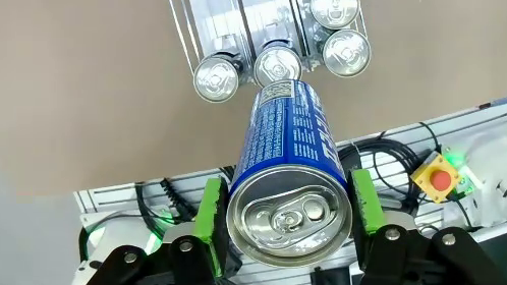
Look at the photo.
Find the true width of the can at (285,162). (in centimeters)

approximately 4.2 cm

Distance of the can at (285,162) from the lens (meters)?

approximately 0.132 m

